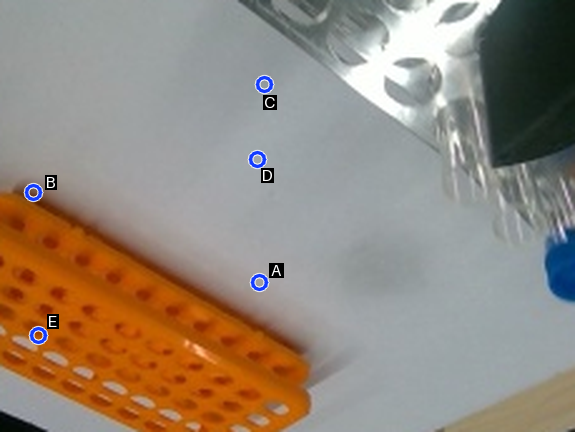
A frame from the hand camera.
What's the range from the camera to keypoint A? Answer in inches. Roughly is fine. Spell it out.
fourteen inches

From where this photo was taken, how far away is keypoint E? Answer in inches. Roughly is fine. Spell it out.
fourteen inches

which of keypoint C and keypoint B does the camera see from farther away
keypoint B

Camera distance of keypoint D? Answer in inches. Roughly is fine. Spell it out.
twelve inches

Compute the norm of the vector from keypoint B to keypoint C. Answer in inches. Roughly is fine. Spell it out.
seven inches

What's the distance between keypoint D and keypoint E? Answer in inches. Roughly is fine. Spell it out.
seven inches

